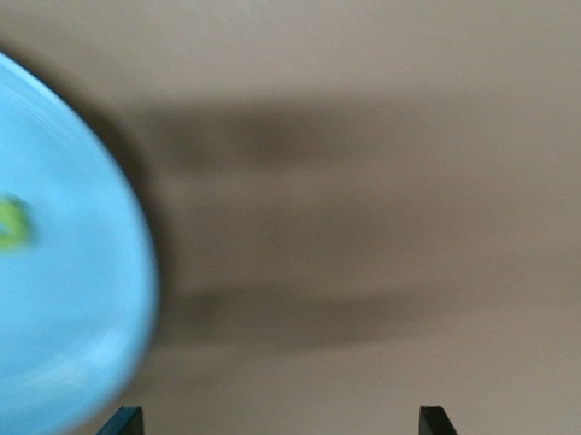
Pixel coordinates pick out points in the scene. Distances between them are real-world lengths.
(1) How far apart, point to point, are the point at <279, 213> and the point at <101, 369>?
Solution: Approximately 11.1 centimeters.
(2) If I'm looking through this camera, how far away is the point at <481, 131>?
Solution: Approximately 21.8 centimeters.
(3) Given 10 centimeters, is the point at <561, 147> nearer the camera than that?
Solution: No.
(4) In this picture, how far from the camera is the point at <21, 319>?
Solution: Approximately 22.2 centimeters.
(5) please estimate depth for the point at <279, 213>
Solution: Approximately 22.3 centimeters.
